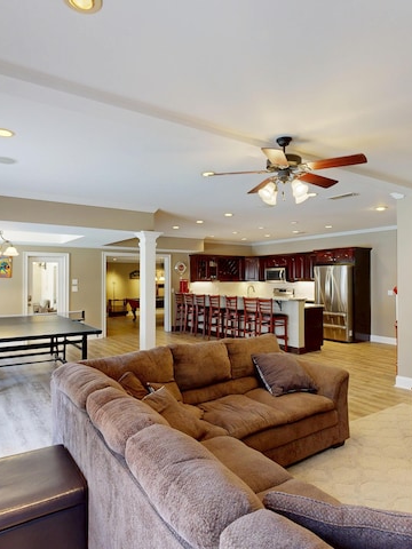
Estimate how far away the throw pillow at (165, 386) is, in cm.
266.6
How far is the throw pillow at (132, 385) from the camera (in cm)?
233.0
